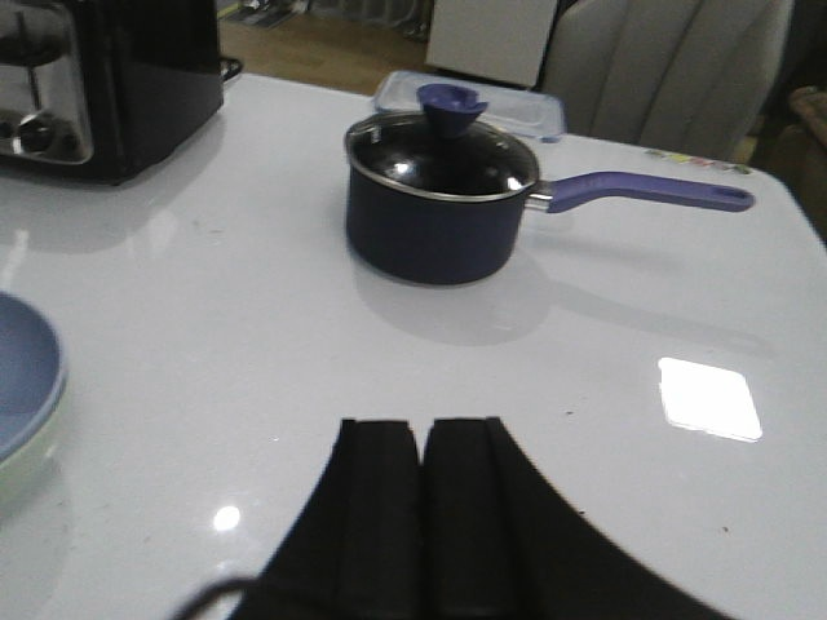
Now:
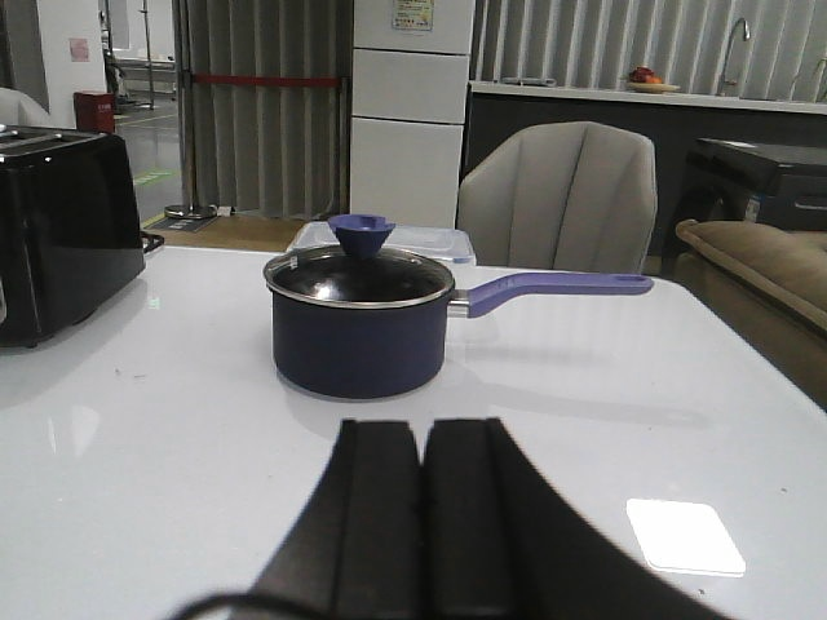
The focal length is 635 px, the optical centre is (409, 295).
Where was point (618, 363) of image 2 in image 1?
[694, 273]
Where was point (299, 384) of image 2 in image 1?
[368, 260]
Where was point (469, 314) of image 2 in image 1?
[549, 209]
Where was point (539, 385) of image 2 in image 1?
[607, 289]
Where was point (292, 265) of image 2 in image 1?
[375, 137]
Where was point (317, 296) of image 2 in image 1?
[396, 180]
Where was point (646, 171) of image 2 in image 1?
[775, 29]
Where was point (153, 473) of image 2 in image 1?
[229, 338]
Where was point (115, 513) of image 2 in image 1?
[196, 375]
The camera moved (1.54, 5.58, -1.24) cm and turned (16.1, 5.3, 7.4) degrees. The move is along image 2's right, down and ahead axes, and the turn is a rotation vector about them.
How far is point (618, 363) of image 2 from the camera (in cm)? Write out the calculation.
Match in image 1: (694, 273)
Lens distortion: small
With the camera's turn undone = (694, 273) rotated by (-16.1, -5.3, -7.4) degrees = (638, 419)
Parallax in y = 419 - 363 = 56 px
Pixels from centre = 419 - 295 = 124 px
Depth = (focal length × move down - pixels from centre × move ahead) / parallax = (635 × 5.58 - 124 × (-1.24)) / 56 = (3543.3 - (-153.76)) / 56 = 3697.06 / 56 = 66.0 cm
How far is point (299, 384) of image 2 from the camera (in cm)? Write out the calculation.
Match in image 1: (368, 260)
Lens distortion: small
With the camera's turn undone = (368, 260) rotated by (-16.1, -5.3, -7.4) degrees = (314, 451)
Parallax in y = 451 - 384 = 67 px
Pixels from centre = 451 - 295 = 156 px
Depth = (focal length × move down - pixels from centre × move ahead) / parallax = (635 × 5.58 - 156 × (-1.24)) / 67 = (3543.3 - (-193.44)) / 67 = 3736.74 / 67 = 55.8 cm
